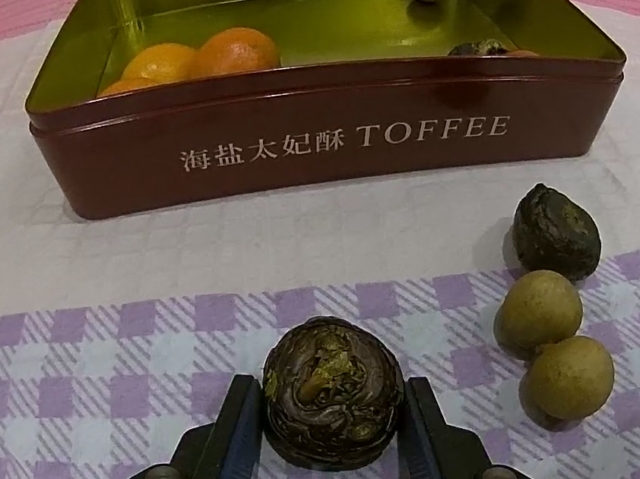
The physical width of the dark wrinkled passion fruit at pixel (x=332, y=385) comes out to 3.4 centimeters.
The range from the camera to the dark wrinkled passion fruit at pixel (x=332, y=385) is 10.7 centimeters.
